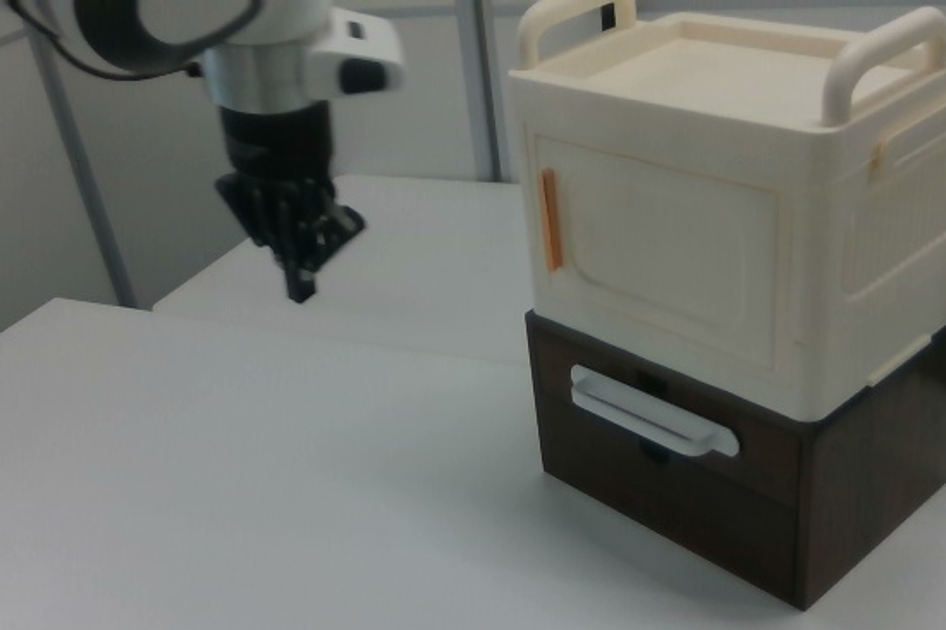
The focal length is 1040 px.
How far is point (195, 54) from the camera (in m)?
0.589
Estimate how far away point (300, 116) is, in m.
0.695
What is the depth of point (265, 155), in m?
0.699
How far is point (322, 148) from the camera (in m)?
0.717
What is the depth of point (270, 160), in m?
0.702
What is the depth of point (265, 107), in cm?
66.7
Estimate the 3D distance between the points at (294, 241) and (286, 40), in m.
0.163
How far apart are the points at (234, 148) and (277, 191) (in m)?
0.052
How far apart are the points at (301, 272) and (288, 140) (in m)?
0.133
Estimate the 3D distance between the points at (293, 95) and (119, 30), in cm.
13.6
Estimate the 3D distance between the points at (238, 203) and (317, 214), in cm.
8.0
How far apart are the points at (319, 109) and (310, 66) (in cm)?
4.6
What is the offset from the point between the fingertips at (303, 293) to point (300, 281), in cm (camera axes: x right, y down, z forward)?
0.1, -0.7, -2.2
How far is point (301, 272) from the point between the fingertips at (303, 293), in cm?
3.2
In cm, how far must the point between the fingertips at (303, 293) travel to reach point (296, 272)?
3.3
